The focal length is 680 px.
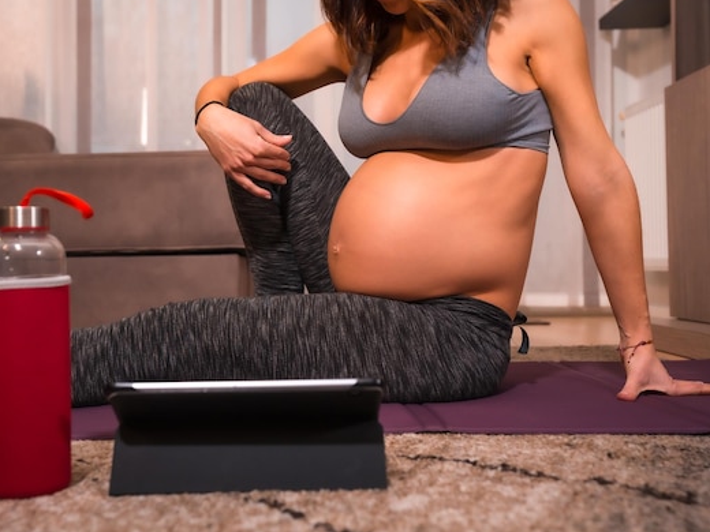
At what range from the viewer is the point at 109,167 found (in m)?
1.62

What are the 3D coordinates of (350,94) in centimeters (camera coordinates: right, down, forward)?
(-1, -26, 103)

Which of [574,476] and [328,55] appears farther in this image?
[328,55]

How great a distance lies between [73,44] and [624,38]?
224cm

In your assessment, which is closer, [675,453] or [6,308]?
[6,308]

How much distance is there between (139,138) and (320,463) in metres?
2.42

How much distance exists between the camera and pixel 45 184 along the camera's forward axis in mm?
1607

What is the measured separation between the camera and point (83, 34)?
2719 mm

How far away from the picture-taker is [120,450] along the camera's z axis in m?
0.57

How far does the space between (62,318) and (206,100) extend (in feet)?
1.99

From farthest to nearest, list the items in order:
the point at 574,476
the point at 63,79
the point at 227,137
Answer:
1. the point at 63,79
2. the point at 227,137
3. the point at 574,476

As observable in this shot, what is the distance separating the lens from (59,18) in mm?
2683

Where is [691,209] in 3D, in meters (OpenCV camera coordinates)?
(0.87, -0.15, 1.81)

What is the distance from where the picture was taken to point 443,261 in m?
0.90

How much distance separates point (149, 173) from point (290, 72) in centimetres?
60

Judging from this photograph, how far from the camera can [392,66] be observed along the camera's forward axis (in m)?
1.02

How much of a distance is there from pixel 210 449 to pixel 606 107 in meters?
2.66

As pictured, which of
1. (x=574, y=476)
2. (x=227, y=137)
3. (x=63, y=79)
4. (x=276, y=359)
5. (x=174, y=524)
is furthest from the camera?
(x=63, y=79)

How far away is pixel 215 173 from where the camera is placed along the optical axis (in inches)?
63.6

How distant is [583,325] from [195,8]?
195cm

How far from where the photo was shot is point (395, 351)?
87 centimetres

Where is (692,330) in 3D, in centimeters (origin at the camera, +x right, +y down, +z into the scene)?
(80, 15, 166)

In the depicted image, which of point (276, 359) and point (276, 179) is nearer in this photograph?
point (276, 359)
